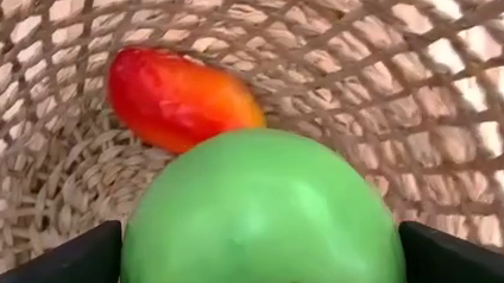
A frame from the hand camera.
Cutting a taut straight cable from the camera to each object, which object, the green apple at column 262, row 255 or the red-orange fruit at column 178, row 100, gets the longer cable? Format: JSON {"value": "the red-orange fruit"}
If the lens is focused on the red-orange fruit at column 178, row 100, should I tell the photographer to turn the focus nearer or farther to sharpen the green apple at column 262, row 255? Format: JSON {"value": "nearer"}
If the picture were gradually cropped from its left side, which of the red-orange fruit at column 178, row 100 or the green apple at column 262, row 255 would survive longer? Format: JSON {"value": "the green apple"}
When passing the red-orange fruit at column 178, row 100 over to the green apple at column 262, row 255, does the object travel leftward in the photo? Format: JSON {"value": "no"}
